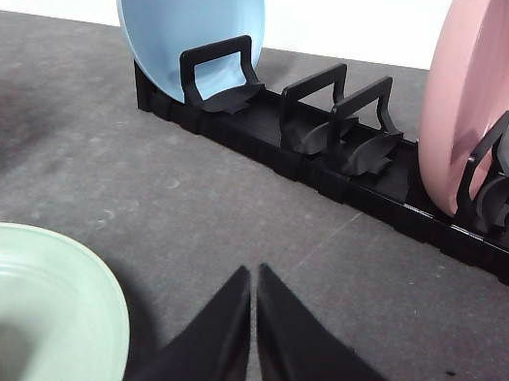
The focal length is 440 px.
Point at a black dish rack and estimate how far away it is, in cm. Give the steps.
Position in the image: (361, 166)
Endpoints: (322, 194), (377, 80)
Size in the image = √((377 − 322)² + (194 − 80)²) = 127 px
Real size ≈ 11.3 cm
Distance = focal length × real size / size in the image = 440 × 11.3 / 127 = 39.1 cm
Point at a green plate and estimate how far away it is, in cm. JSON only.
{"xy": [50, 300], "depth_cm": 25.4}
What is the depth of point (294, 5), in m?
0.677
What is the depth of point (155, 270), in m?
0.287
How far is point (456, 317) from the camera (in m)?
0.271
